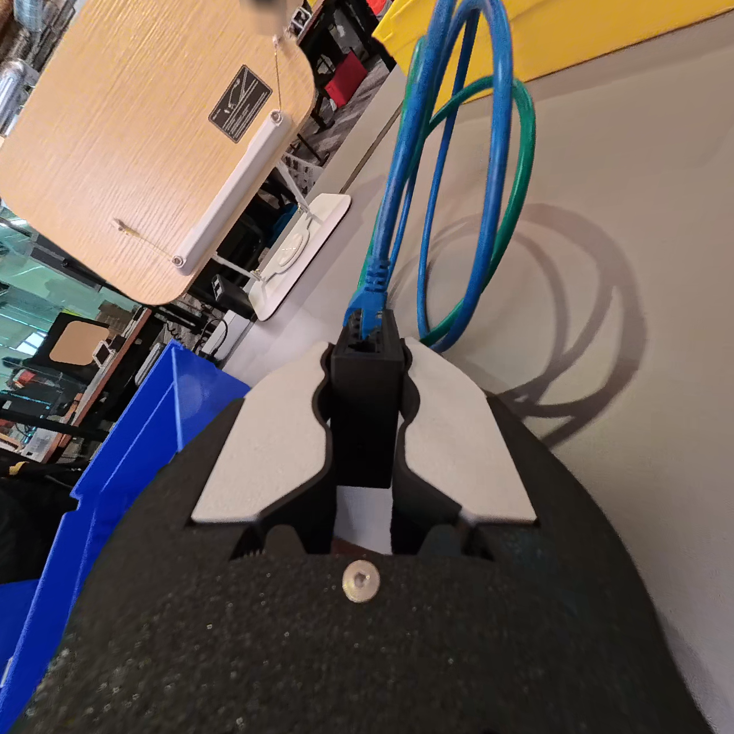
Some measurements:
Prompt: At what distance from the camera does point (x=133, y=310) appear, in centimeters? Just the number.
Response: 492.1

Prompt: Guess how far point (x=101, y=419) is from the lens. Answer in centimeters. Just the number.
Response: 230.2

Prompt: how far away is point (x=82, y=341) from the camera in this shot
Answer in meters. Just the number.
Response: 2.200

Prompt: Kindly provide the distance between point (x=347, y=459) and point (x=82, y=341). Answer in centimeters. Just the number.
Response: 291.8

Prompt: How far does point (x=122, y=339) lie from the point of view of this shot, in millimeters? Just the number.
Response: 2048

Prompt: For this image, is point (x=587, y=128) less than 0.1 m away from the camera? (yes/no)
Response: No

